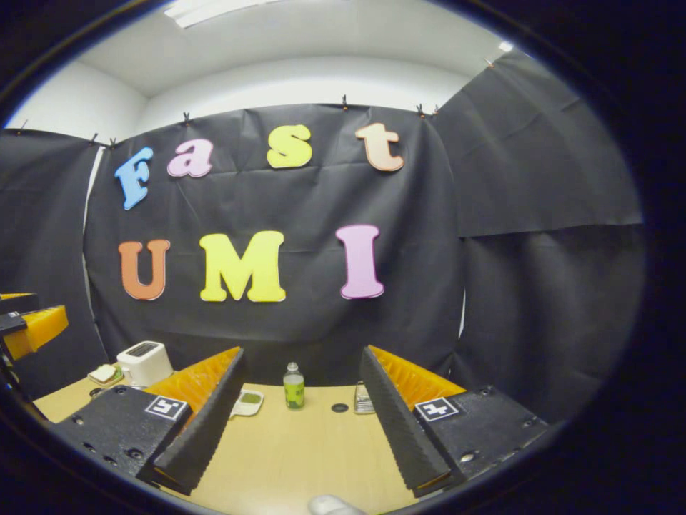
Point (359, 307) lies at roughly 887 mm from the camera.
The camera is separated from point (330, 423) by 520 mm.
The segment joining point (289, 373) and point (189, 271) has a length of 614 mm.
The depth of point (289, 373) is 576 mm.
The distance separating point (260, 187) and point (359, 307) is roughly 701 mm.
